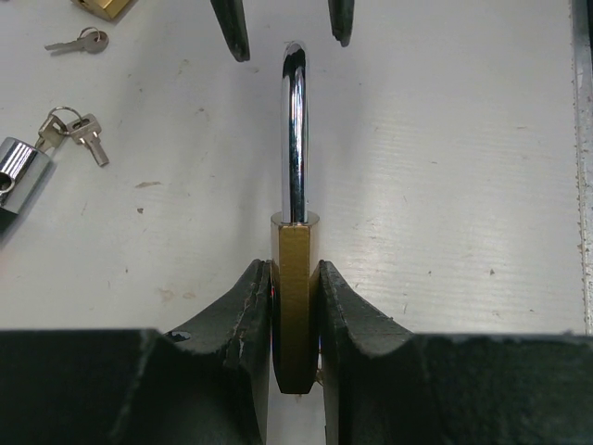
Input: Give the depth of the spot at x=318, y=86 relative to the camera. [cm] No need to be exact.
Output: 22
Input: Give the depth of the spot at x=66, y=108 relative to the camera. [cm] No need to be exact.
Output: 24
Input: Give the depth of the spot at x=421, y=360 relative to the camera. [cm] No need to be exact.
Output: 3
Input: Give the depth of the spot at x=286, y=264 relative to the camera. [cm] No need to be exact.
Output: 11
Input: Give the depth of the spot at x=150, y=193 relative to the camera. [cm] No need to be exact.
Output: 21
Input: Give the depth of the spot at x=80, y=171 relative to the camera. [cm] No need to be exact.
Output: 22
